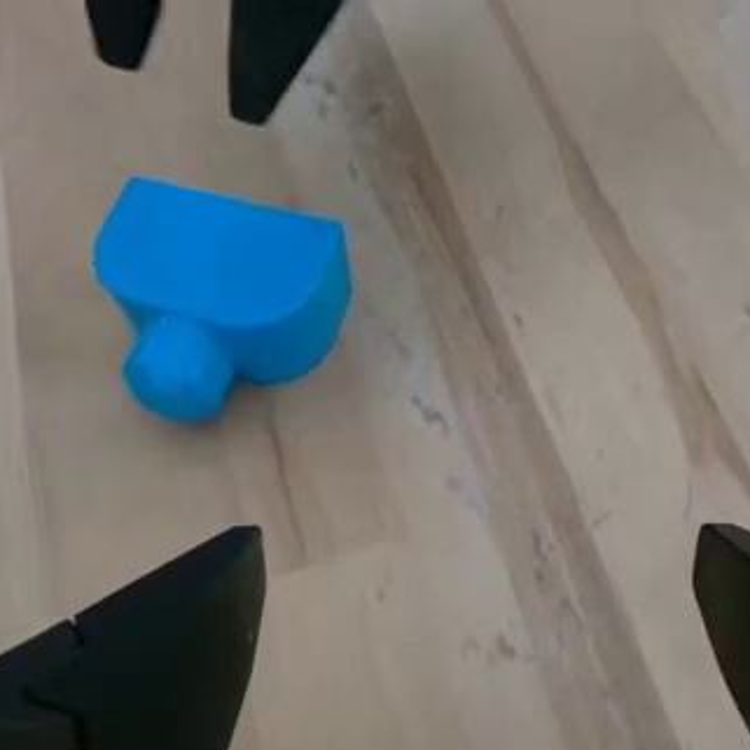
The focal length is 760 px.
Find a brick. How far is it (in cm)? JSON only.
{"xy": [223, 279], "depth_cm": 19.4}
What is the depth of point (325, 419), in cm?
21.5
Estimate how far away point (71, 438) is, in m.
0.215
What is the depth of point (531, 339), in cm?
22.3
